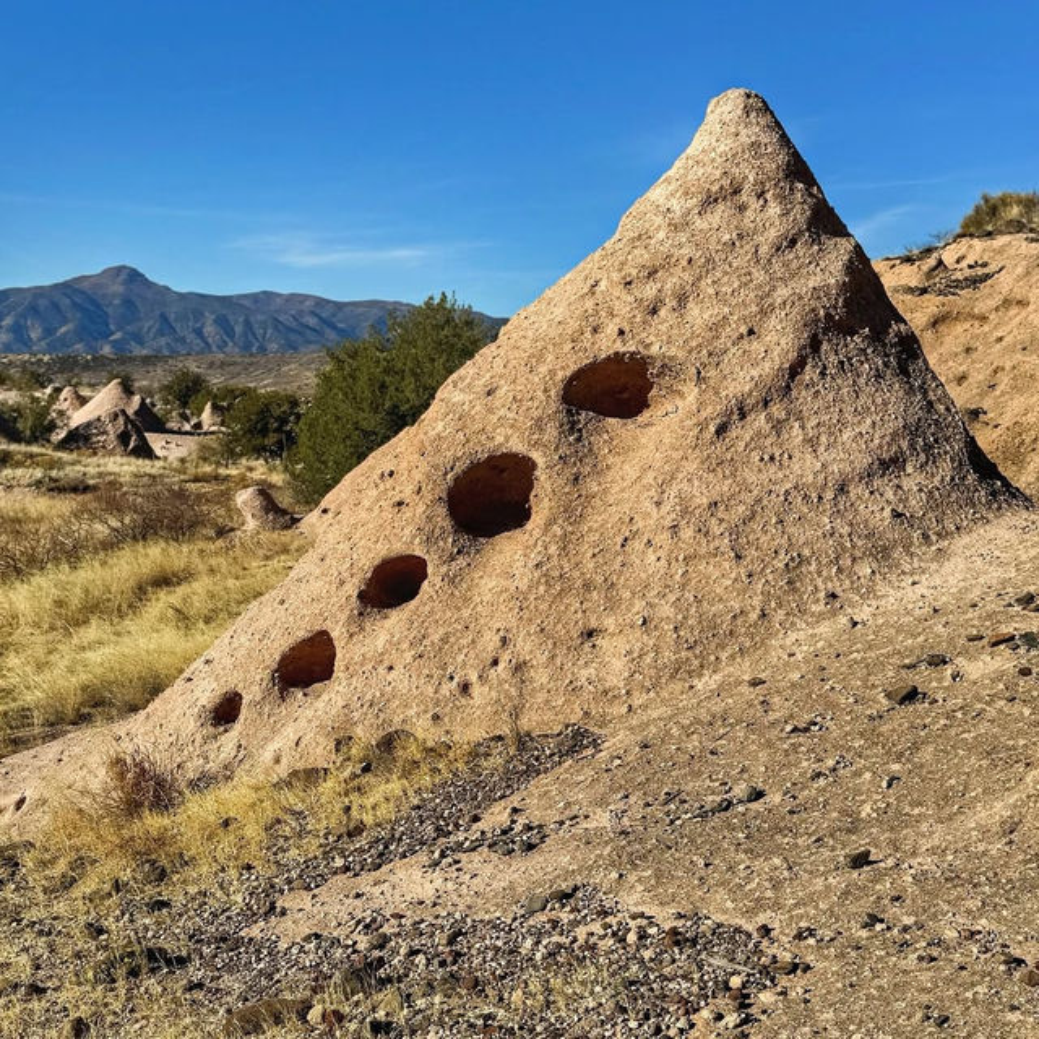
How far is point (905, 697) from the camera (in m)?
4.438
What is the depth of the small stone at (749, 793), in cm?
417.2
